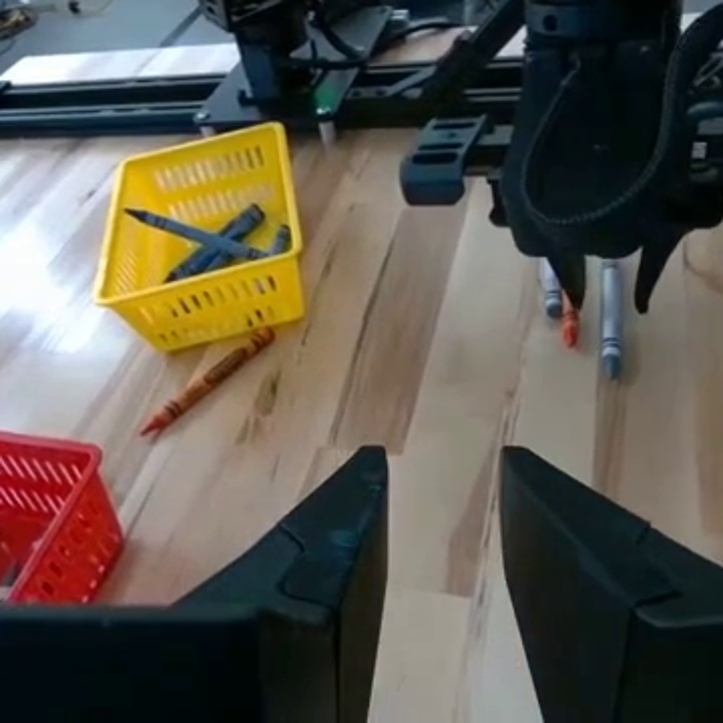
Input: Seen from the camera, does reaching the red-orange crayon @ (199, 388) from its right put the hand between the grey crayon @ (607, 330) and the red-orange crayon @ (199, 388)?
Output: Yes
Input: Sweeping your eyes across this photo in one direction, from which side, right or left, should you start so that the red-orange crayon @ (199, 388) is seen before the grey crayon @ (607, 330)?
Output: Left
